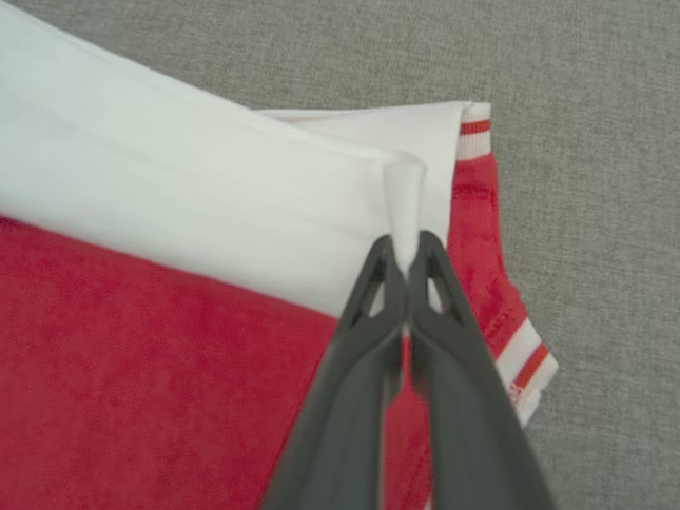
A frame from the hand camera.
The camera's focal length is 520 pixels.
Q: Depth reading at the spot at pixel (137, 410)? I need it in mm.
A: 150 millimeters
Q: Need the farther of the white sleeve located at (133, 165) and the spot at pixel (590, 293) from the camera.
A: the spot at pixel (590, 293)
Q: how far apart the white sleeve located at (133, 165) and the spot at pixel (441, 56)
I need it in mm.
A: 115 millimeters
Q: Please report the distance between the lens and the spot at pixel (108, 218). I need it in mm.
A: 136 millimeters
